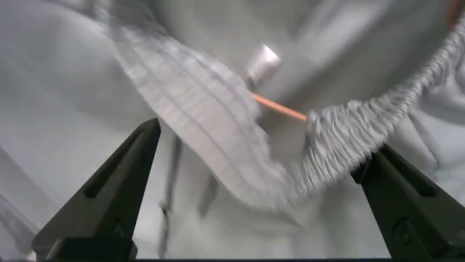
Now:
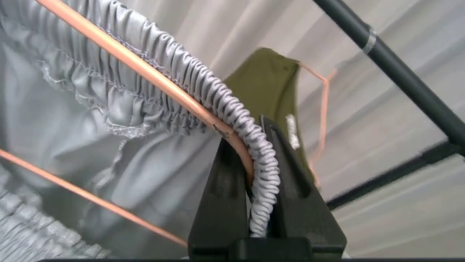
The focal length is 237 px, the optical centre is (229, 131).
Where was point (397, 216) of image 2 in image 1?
out of view
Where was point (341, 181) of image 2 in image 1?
out of view
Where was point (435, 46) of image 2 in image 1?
out of view
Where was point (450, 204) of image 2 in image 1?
out of view
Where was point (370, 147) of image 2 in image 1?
out of view
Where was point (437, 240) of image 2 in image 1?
out of view
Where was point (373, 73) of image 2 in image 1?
out of view
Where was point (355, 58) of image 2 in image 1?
out of view
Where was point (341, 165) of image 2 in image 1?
out of view
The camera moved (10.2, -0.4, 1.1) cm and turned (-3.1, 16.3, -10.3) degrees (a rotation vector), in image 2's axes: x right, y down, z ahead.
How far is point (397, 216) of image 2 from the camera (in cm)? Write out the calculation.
Match in image 1: out of view, so can't triangulate
Estimated depth ≈ 109.3 cm
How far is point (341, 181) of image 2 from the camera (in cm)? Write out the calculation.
Match in image 1: out of view, so can't triangulate
Estimated depth ≈ 117.7 cm
